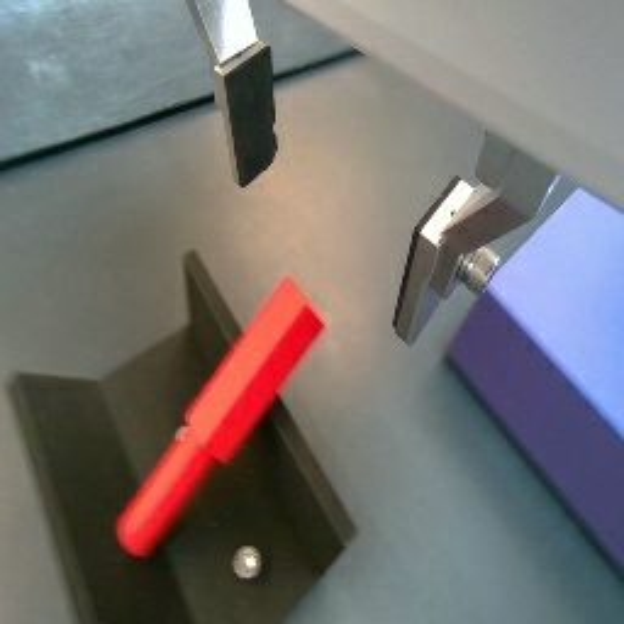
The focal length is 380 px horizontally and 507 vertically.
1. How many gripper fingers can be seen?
Two gripper fingers can be seen.
2. Need the farther of the spot located at x=101, y=500 and pixel x=76, y=344 from the camera.
Pixel x=76, y=344.
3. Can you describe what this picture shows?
A red piece with a wide faceted end and a narrower round end leans in a dark open-ended holder on a grey surface, with two metal gripper fingers above and a blue-purple block on the right.
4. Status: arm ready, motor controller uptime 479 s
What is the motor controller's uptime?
479 s
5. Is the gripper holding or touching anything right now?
No, the gripper is open and isn't holding anything.
6. Using depth, how far is pixel x=76, y=344 from the spot located at x=101, y=500?
~8.0 cm.
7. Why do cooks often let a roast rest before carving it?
Resting helps the meat keep more of its juices when it is cut.
